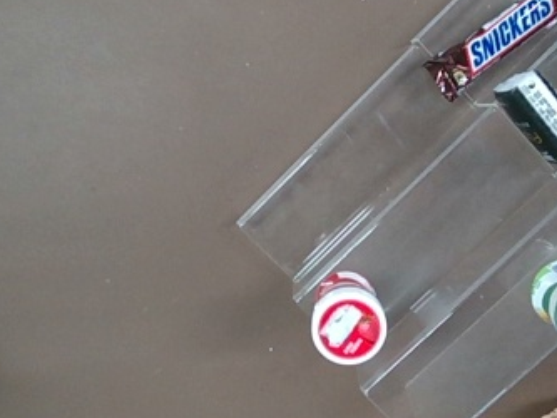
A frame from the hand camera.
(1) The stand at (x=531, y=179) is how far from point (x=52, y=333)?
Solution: ~47.9 centimeters
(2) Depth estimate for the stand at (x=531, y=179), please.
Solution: ~60.8 centimeters
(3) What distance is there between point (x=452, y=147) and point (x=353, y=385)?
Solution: ~24.8 centimeters
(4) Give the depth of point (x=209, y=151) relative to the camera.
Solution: ~62.5 centimeters
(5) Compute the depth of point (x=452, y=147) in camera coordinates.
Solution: ~60.7 centimeters
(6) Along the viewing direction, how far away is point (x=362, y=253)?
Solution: ~62.2 centimeters
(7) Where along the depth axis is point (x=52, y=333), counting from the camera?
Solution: ~65.5 centimeters
